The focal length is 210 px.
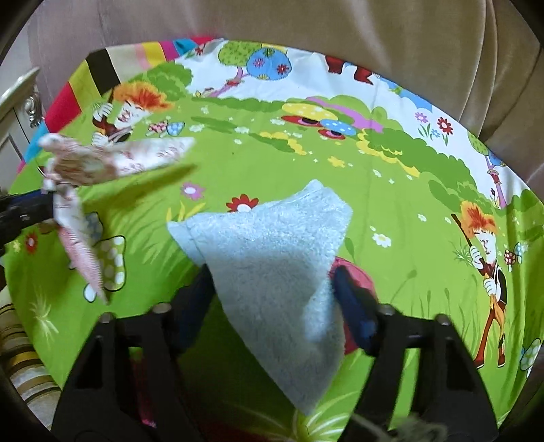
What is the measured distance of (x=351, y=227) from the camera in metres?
0.182

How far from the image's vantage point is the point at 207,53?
37.2 cm

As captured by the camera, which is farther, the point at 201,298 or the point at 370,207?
the point at 370,207

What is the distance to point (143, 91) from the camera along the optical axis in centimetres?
28.5

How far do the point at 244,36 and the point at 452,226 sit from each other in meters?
0.530

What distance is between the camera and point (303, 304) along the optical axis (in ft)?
0.363

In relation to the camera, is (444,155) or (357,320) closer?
(357,320)

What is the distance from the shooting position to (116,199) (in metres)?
0.174

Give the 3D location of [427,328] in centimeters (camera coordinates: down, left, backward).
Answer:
(5.0, -6.4, -6.0)

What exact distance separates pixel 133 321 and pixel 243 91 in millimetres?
378

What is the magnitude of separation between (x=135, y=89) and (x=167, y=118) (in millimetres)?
116

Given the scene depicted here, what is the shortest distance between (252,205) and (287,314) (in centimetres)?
10.6

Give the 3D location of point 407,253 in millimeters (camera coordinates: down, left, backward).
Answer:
(41, -128, -170)

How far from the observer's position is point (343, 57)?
0.317m

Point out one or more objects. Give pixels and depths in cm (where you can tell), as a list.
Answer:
- scarf (102, 160): 10.3 cm
- cartoon sheet (374, 190): 21.4 cm
- striped cushion (20, 367)
- pale cabinet (20, 88)
- light blue towel (272, 245): 13.0 cm

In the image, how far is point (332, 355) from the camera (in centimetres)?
9.5

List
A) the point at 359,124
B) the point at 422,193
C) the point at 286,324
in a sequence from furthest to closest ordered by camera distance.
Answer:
1. the point at 359,124
2. the point at 422,193
3. the point at 286,324

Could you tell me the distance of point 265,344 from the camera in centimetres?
9.8
